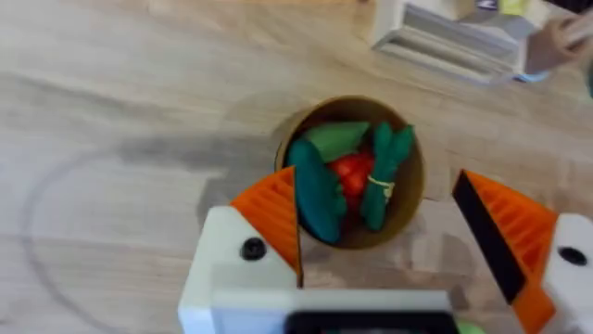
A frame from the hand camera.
- depth from camera for point (x=388, y=109)
[A] 30.0 centimeters
[B] 15.5 centimeters
- [A] 30.0 centimeters
- How far into the scene is point (x=42, y=50), counting from the camera?
[A] 31.2 centimeters
[B] 8.0 centimeters
[C] 15.8 centimeters
[D] 61.6 centimeters
- [A] 31.2 centimeters
- What's the as-the-crow-flies distance from point (x=283, y=136) to point (x=42, y=50)?
[A] 24.2 centimeters
[B] 11.9 centimeters
- [A] 24.2 centimeters
- How far from the camera would you say the vegetable at pixel (x=316, y=193) is?
[A] 13.5 centimeters
[B] 57.1 centimeters
[C] 27.8 centimeters
- [C] 27.8 centimeters
- Quick one: depth of point (x=283, y=136)?
[A] 19.8 centimeters
[B] 37.5 centimeters
[C] 10.5 centimeters
- [B] 37.5 centimeters
